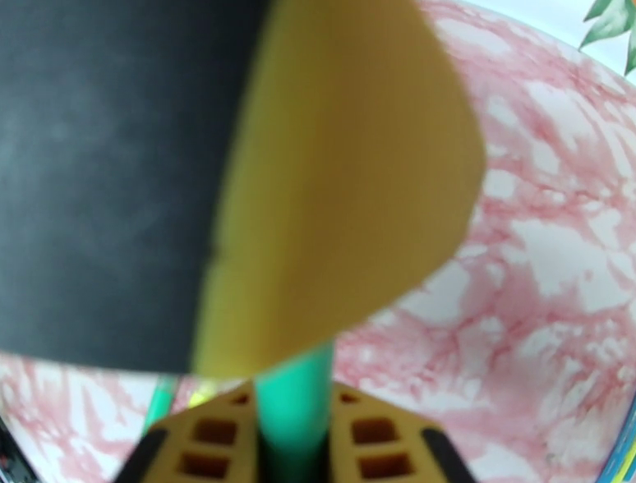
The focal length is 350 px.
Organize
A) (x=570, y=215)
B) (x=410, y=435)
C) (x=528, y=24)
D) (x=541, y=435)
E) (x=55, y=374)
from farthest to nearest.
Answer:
(x=528, y=24), (x=55, y=374), (x=570, y=215), (x=541, y=435), (x=410, y=435)

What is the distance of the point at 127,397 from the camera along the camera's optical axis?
220 mm

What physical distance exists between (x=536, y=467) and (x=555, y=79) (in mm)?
338

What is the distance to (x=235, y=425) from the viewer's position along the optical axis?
0.066m

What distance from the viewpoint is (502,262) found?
0.208 metres

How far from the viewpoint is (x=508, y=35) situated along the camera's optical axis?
26.8 centimetres

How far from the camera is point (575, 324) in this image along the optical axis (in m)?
0.182

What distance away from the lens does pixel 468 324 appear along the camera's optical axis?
0.656 feet

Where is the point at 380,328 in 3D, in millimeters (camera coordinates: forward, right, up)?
(210, 40, -55)

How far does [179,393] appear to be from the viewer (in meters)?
0.215

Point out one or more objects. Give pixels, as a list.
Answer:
- green pen (292, 374)

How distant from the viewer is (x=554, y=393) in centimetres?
17.1

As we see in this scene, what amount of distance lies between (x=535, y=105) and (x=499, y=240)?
0.460ft

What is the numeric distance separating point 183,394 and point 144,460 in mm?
189

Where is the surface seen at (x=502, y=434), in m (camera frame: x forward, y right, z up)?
(0.171, 0.124, -0.128)

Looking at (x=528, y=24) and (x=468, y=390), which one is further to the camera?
(x=528, y=24)

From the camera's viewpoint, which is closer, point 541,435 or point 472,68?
point 541,435

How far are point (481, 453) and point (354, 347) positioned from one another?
119 mm
